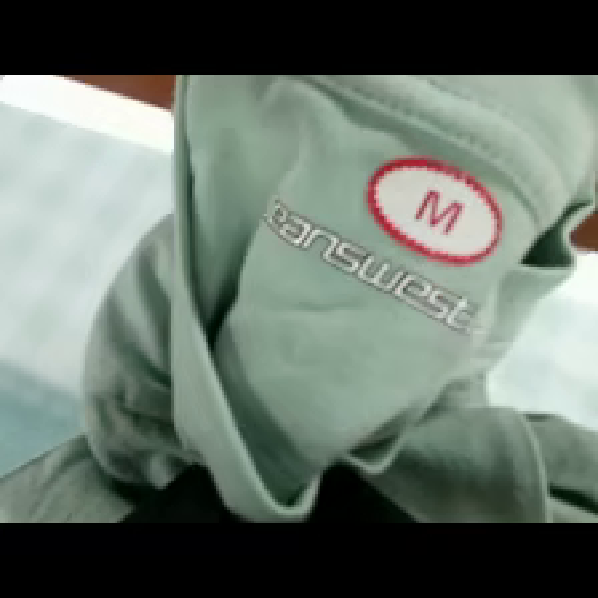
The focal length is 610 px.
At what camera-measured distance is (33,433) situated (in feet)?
2.062

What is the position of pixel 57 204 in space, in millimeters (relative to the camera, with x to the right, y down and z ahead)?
(-239, -152, 724)

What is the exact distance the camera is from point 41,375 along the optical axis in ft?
2.127

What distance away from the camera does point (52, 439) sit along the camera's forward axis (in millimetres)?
626

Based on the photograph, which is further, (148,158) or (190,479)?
(148,158)

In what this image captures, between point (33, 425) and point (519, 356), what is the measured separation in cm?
49.3

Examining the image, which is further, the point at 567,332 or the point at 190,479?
the point at 567,332

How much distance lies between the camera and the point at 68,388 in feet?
2.101

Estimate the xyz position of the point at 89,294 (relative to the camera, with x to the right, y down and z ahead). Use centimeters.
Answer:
(-18.8, -4.1, 67.6)

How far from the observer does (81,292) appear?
67.6 centimetres

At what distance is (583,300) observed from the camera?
1.998 feet

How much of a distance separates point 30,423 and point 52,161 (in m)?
0.325

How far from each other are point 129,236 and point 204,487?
1.911 ft

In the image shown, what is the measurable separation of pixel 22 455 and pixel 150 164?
1.187ft

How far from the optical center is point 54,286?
26.91 inches

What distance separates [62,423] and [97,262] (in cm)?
18.2

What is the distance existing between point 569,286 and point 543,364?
0.089 metres

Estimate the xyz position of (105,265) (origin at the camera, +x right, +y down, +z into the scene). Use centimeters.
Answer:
(-17.3, -7.5, 68.6)

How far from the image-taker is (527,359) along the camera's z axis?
0.597 meters

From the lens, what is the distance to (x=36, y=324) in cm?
67.0
